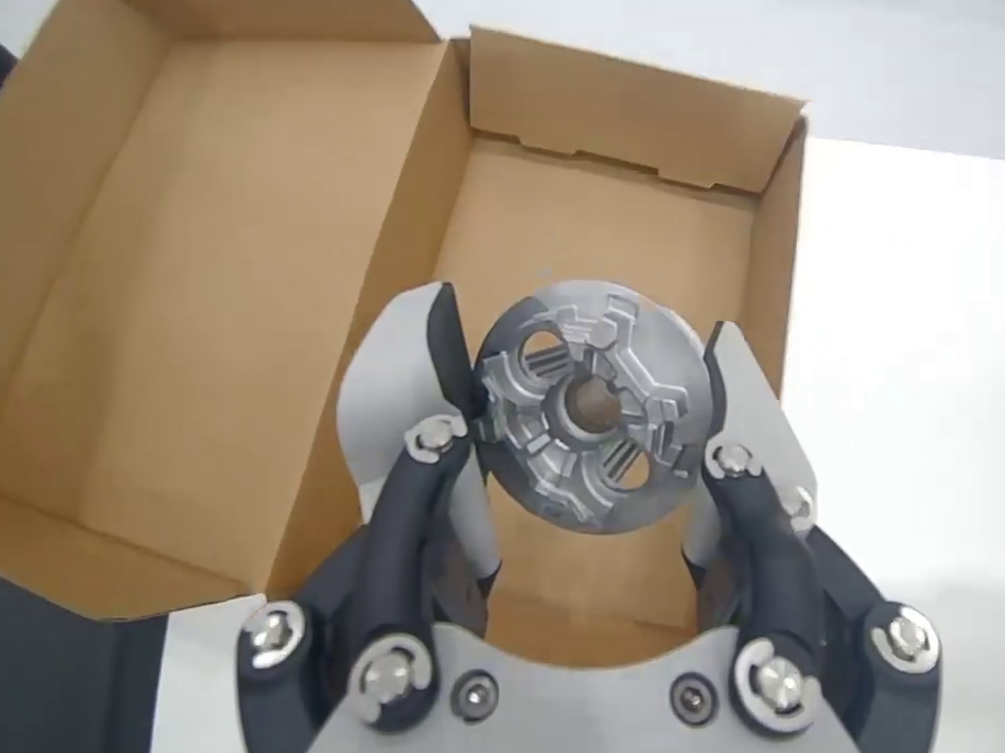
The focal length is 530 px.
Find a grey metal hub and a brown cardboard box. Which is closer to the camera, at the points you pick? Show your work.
Grey metal hub: pixel (595, 428), depth ~ 11.5 cm
Brown cardboard box: pixel (215, 162), depth ~ 30.9 cm
Depths: 11.5 < 30.9
Closer: grey metal hub
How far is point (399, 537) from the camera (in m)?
0.081
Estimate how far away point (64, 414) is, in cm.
27.6
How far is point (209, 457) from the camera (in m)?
0.255
